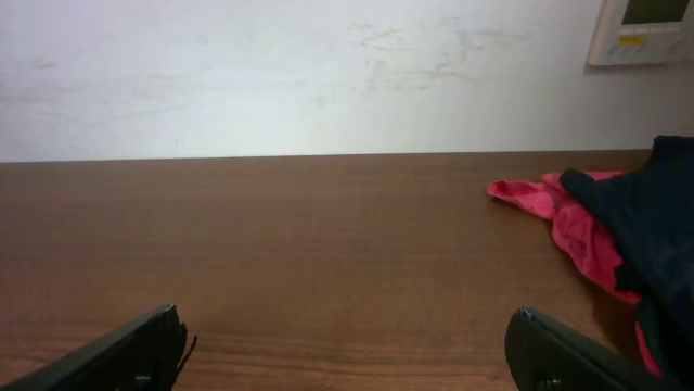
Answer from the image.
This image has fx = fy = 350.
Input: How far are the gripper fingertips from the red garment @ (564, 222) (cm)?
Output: 38.2 cm
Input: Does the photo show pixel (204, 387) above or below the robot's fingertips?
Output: below
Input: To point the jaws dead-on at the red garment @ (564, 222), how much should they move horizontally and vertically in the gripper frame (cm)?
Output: right: 24.3 cm / down: 11.8 cm
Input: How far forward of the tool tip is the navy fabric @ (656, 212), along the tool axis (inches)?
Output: 8.5 in
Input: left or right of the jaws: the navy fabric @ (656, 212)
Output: right
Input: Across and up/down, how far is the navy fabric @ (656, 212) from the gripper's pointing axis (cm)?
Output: right: 28.7 cm / down: 7.8 cm
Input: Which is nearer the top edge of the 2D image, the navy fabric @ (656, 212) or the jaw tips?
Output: the navy fabric @ (656, 212)
